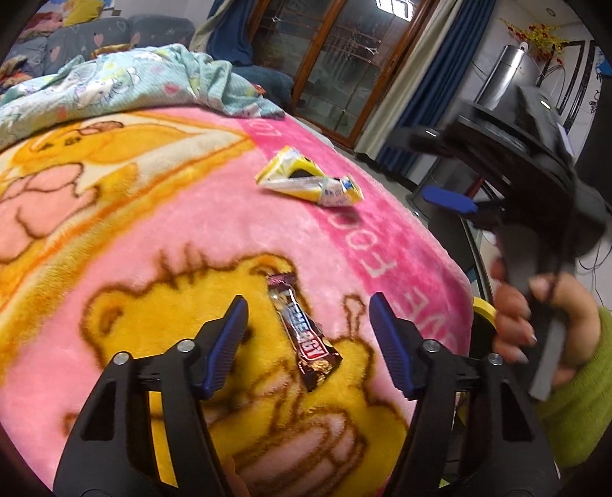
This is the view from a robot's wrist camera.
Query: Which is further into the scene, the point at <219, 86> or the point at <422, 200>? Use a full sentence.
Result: Between the point at <422, 200> and the point at <219, 86>, the one that lies farther from the camera is the point at <422, 200>.
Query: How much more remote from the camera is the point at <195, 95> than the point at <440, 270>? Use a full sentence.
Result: The point at <195, 95> is farther from the camera than the point at <440, 270> by 6.8 cm.
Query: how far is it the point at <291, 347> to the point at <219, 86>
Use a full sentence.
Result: The vector from the point at <291, 347> to the point at <219, 86> has a length of 42.5 cm.
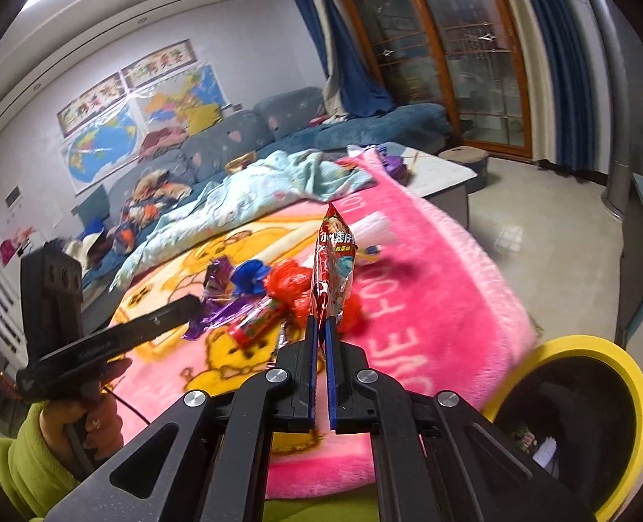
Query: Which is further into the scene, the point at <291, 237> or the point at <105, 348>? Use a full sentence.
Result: Between the point at <105, 348> and the point at <291, 237>, the one that lies farther from the camera is the point at <291, 237>.
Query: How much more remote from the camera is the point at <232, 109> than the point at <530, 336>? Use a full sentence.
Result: The point at <232, 109> is farther from the camera than the point at <530, 336> by 239.9 cm.
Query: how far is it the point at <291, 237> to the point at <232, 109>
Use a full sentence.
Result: The vector from the point at <291, 237> to the point at <232, 109> has a length of 292.3 cm.
